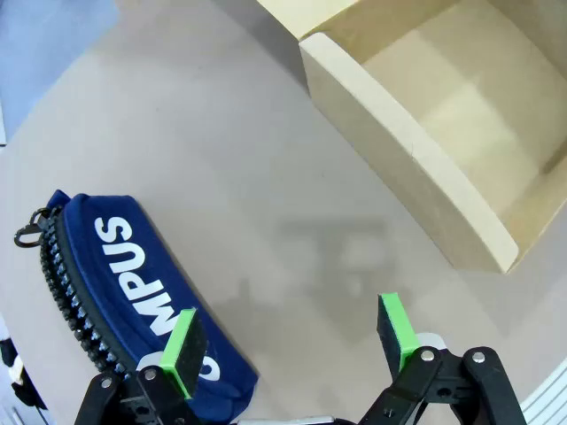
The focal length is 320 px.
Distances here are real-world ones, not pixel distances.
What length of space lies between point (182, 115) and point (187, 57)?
0.07m

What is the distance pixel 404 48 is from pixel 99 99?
317mm

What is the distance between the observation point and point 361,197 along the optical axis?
0.806ft

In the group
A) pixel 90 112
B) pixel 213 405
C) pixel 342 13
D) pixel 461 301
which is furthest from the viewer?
pixel 90 112

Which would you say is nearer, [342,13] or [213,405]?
[342,13]

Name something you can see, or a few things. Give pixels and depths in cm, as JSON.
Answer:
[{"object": "navy zip pouch", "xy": [124, 283], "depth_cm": 20.9}]

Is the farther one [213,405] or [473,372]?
[213,405]

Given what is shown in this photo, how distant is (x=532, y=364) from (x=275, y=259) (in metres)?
0.26

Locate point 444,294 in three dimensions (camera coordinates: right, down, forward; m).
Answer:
(0.127, 0.061, 0.228)

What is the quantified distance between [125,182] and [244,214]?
124mm

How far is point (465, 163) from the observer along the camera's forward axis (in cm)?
23.4

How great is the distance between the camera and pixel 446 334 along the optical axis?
0.22 m

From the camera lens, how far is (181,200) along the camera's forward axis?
0.27m

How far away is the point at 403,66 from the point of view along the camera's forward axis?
9.83 inches

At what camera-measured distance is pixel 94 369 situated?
10.44 inches

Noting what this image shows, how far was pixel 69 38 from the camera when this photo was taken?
325 mm

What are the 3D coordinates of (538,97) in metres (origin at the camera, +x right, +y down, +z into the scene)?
(0.248, -0.117, 0.225)

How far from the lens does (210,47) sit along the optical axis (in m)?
0.28
